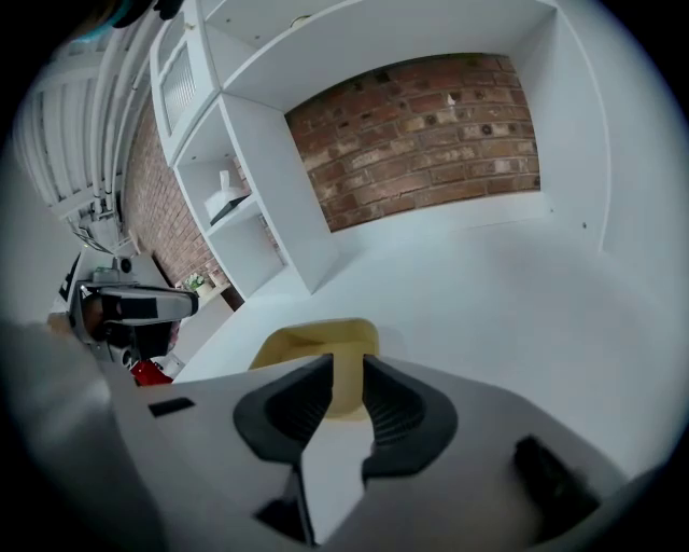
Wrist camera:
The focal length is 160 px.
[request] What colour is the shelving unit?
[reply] White.
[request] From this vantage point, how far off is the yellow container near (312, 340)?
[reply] 9.3 inches
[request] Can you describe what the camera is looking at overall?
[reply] A gripper with two dark fingers points towards a shallow tub on a smooth work surface. Shelving with open compartments stands around the surface, with masonry visible behind it. Off to the left, the room continues with pipes overhead, some equipment and a plant.
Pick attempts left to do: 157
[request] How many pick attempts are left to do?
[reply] 157 pick attempts.
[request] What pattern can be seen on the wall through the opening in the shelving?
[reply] It has rows of bricks with mortar lines between them.
